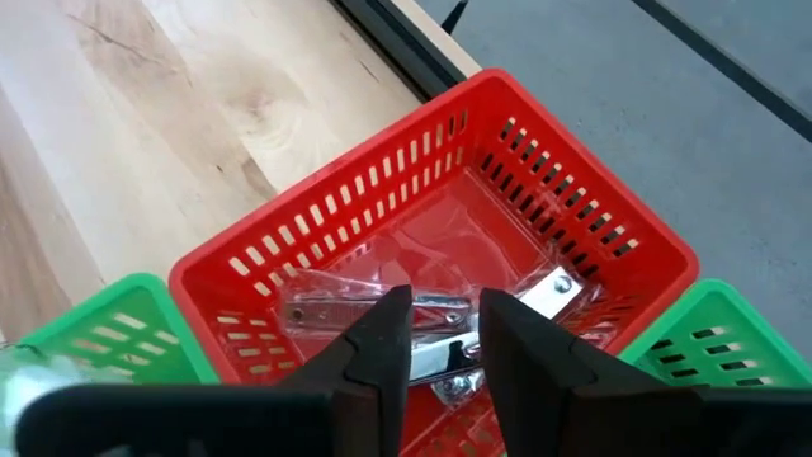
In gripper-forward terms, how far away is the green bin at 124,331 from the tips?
27 millimeters
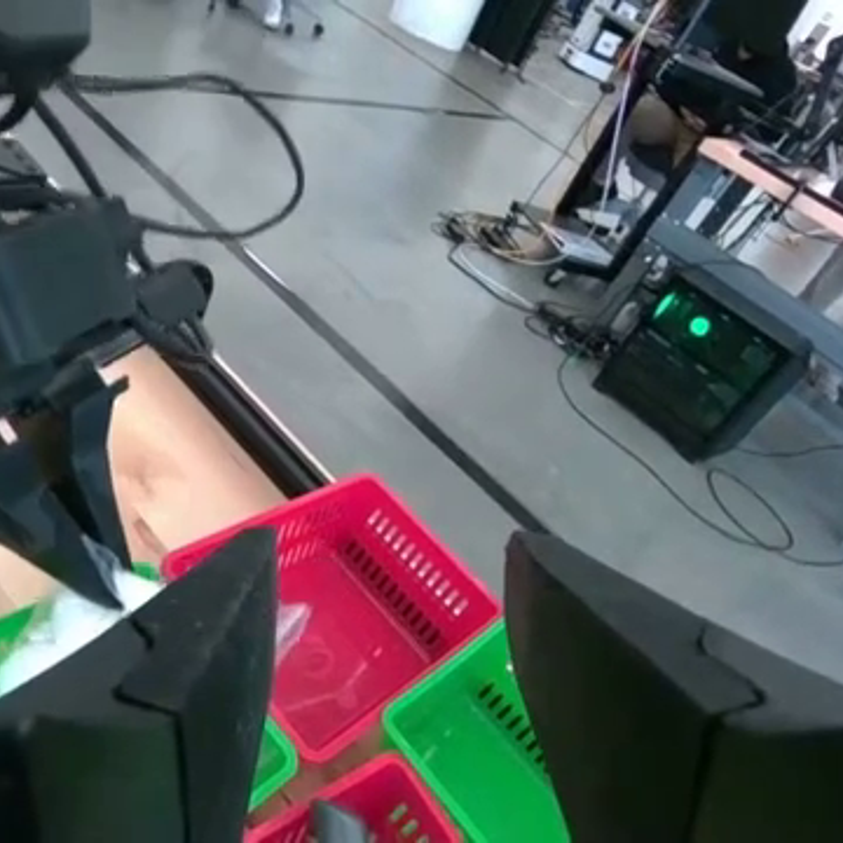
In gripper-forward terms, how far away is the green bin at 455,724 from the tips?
225 millimeters
